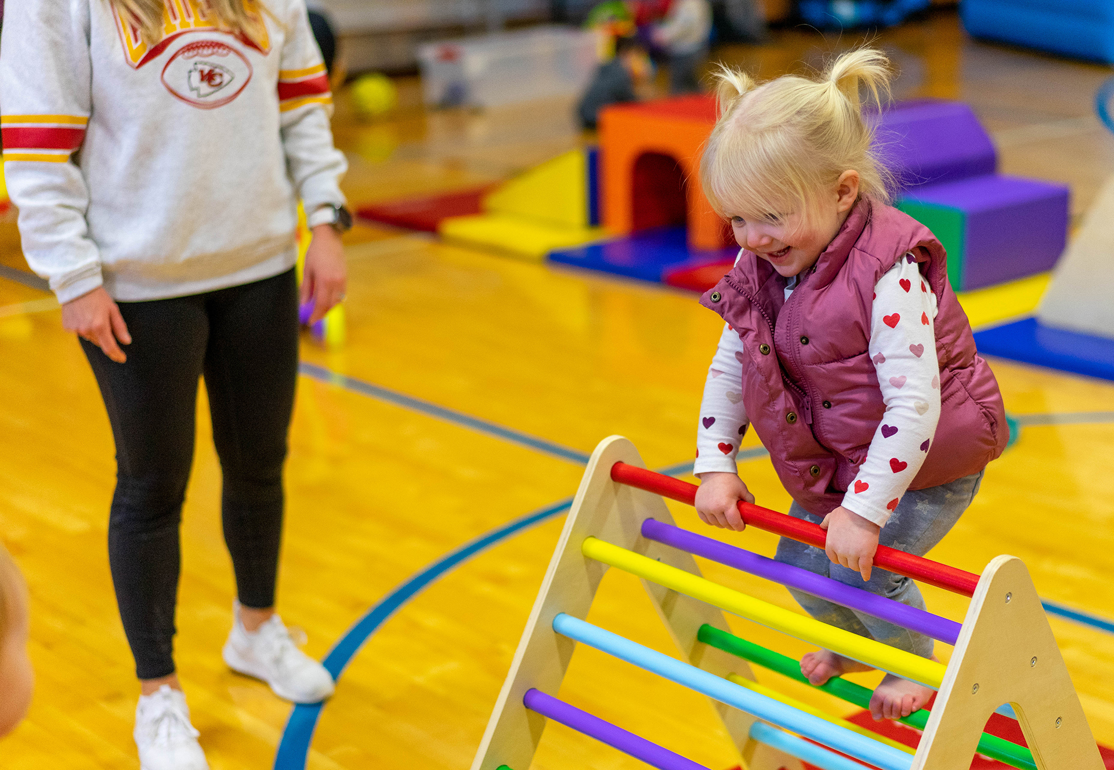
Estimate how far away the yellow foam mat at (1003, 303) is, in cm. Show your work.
Opposite edges: (957, 299), (1050, 277)
Real size ≈ 29.0 cm
Size in the image = √((1050 - 957)² + (299 - 277)²) = 96 px
Focal length ≈ 1240 px
Depth = focal length × real size / size in the image = 1240 × 29.0 / 96 = 374.6 cm
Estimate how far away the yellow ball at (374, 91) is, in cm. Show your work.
Opposite edges: (350, 93), (397, 93)
Real size ≈ 30.7 cm
Size in the image = 397 - 350 = 47 px
Depth = focal length × real size / size in the image = 1240 × 30.7 / 47 = 810.0 cm
